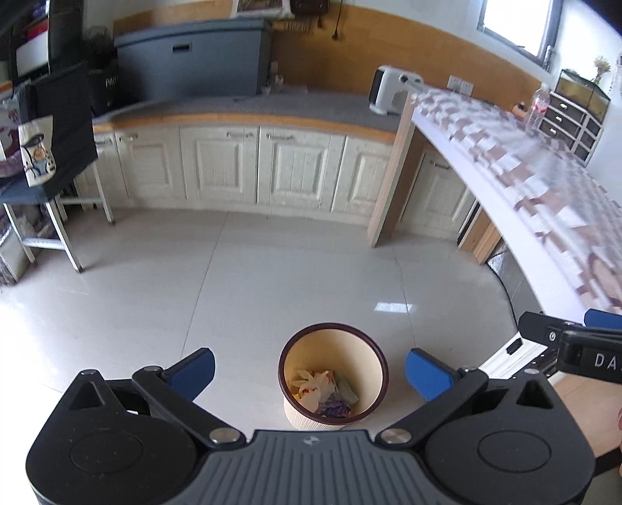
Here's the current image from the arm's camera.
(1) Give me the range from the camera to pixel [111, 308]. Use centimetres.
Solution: 90.4 cm
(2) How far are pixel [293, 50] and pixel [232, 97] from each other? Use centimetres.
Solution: 50.3 cm
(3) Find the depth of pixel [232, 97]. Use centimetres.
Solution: 105.5 cm
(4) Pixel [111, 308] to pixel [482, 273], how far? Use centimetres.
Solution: 167.4 cm
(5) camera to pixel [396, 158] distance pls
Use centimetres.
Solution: 100.2 cm
